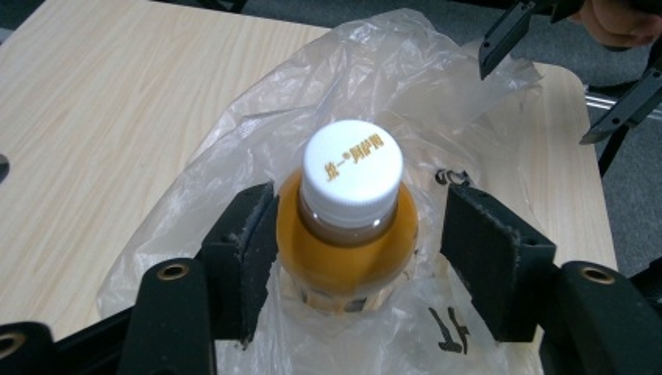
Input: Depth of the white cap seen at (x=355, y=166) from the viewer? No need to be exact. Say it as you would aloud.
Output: ninety-two millimetres
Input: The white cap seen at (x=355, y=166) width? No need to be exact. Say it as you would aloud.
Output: twenty-seven millimetres
